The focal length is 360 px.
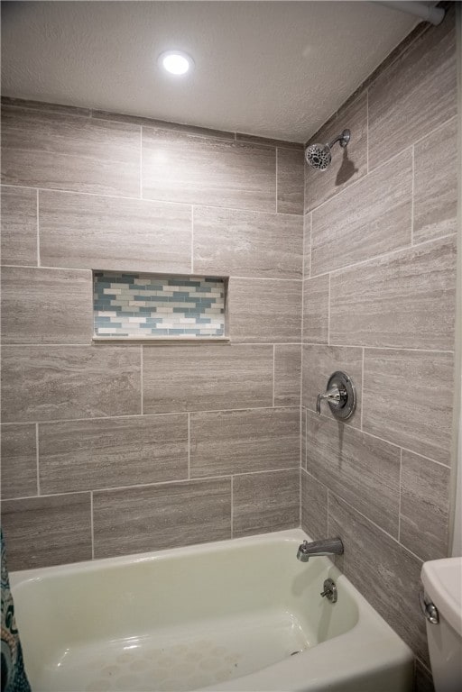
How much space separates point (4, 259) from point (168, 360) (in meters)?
0.78

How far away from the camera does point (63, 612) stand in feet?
4.94

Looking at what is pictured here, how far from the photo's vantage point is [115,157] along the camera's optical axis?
5.09 feet

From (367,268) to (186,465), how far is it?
1.17m

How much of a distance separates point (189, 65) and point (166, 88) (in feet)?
0.54

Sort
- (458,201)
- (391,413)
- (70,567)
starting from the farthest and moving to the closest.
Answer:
1. (70,567)
2. (391,413)
3. (458,201)

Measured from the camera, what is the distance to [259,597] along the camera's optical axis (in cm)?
171

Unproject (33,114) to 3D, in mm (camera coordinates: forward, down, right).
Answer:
(1472, -946, -806)

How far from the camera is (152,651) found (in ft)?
4.96

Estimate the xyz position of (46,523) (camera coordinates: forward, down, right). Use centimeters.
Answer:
(154, 76, -79)

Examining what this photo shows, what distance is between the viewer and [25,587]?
1454 millimetres

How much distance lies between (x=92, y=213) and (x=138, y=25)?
2.20 feet

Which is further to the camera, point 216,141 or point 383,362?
point 216,141

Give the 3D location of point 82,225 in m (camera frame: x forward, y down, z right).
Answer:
(1.52, -0.51, -0.63)

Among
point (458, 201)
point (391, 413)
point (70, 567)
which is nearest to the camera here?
point (458, 201)

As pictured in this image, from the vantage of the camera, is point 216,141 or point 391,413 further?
point 216,141

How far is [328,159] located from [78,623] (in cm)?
218

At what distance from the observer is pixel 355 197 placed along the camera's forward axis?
1.42 m

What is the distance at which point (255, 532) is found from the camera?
71.0 inches

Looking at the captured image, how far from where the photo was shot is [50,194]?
149 centimetres

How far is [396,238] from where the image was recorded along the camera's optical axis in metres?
1.20

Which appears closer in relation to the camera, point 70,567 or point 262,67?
point 262,67

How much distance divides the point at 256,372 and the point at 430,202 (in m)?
1.01
